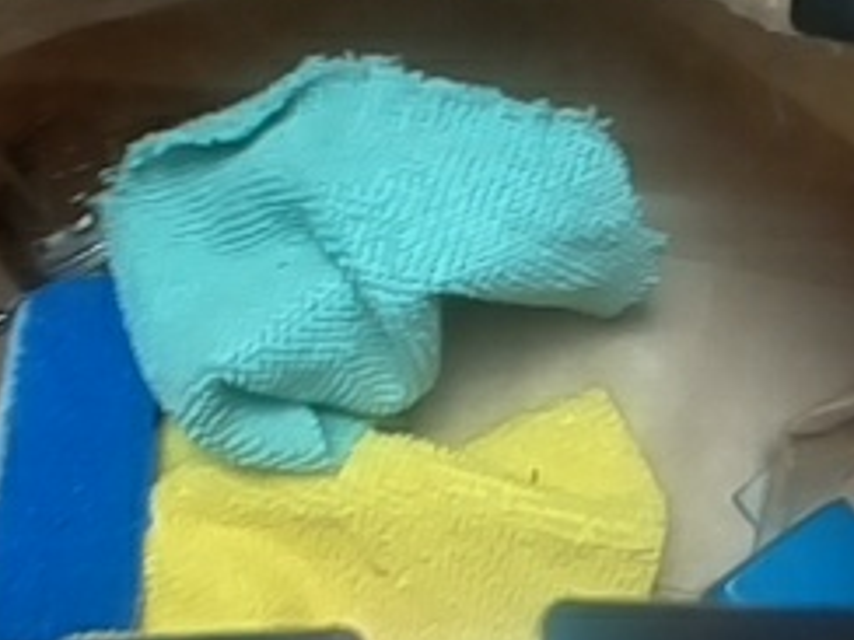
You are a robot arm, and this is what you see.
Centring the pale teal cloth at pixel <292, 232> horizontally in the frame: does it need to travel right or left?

right

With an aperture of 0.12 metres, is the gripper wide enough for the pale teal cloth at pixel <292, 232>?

yep

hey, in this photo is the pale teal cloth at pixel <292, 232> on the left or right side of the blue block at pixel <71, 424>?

right

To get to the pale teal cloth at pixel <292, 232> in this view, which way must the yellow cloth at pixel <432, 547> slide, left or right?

left

